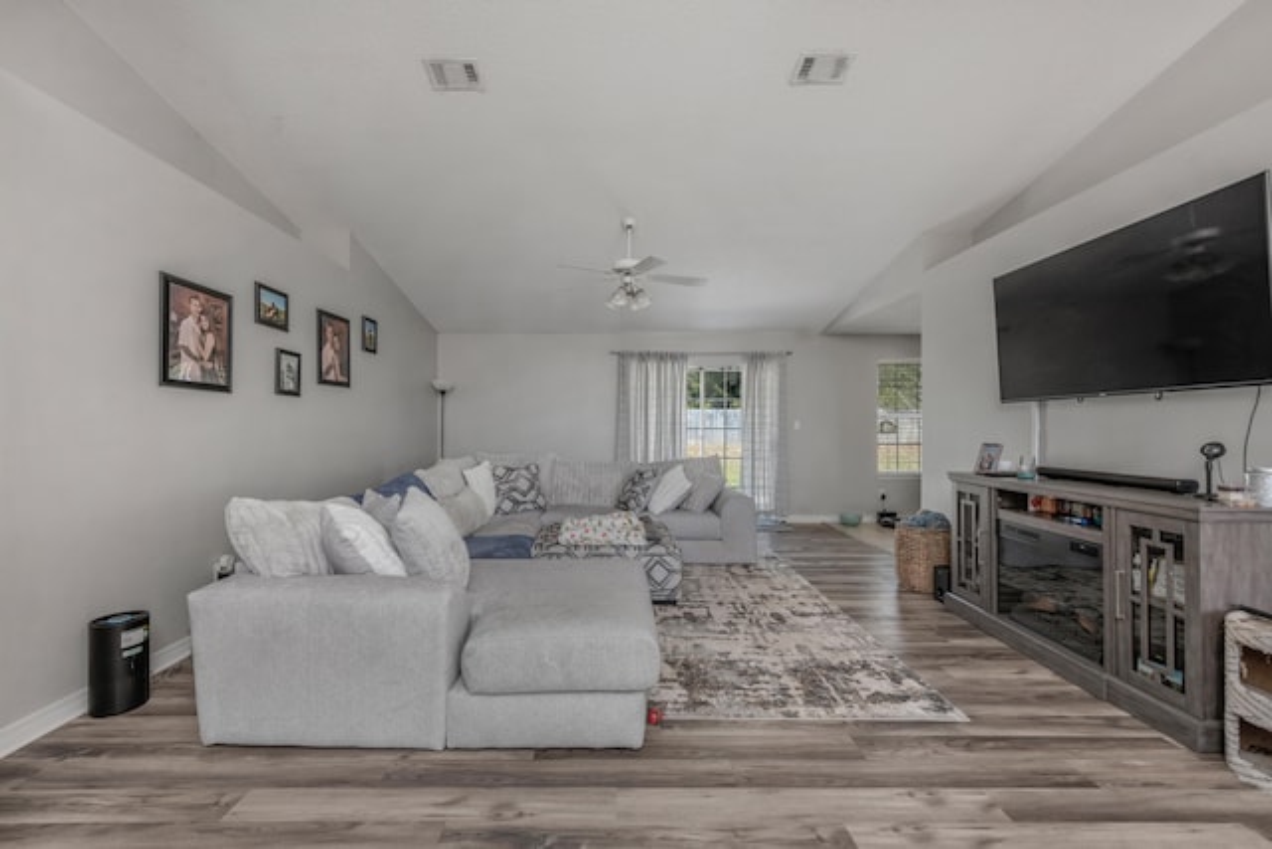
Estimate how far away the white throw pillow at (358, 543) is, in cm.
223.0
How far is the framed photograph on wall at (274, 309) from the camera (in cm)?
381.4
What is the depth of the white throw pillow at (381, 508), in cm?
269.1
